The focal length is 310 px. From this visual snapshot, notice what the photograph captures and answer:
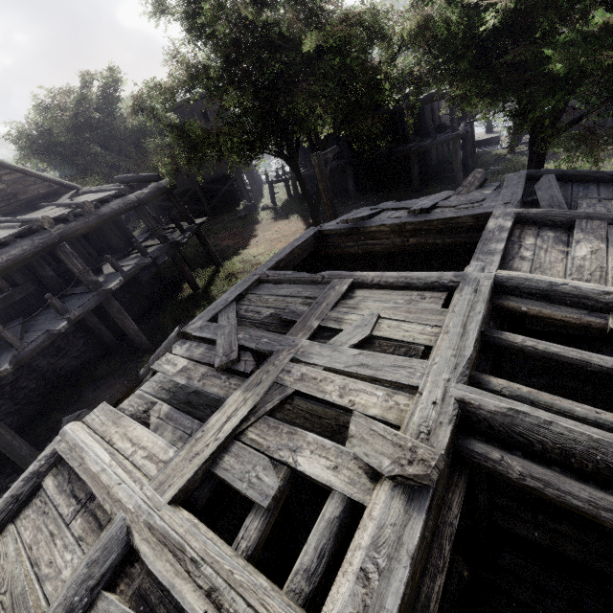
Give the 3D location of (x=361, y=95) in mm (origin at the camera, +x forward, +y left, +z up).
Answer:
(14047, -2524, 9679)

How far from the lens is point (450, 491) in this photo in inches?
107

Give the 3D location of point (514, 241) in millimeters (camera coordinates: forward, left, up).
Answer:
(5160, -3507, 1088)

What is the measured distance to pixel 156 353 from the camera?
7.67 m

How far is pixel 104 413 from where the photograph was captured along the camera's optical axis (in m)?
4.74

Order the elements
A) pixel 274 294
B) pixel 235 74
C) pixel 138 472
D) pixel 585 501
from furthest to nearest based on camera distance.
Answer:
pixel 235 74 > pixel 274 294 > pixel 138 472 > pixel 585 501

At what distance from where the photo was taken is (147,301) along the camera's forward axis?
15195 millimetres

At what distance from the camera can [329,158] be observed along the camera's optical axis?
1070 centimetres

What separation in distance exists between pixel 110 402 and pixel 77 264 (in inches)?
184

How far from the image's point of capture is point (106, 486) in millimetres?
3367

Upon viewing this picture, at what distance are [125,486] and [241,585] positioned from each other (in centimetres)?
178

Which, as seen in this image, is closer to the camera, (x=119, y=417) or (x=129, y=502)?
(x=129, y=502)

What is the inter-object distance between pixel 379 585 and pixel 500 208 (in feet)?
20.6

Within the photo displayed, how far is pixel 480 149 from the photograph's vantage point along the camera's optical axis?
3022 centimetres

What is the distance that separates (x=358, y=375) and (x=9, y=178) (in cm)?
1447

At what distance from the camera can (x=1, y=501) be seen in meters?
3.89

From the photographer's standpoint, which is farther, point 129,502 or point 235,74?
point 235,74

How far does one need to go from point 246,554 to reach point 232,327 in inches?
136

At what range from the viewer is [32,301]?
10.7m

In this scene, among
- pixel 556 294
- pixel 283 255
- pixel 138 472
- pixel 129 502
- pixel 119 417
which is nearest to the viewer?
pixel 129 502

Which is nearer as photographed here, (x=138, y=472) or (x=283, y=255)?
(x=138, y=472)

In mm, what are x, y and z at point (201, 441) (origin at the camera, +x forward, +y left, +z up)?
(3473, 1188, -1525)

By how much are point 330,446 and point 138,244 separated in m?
12.7
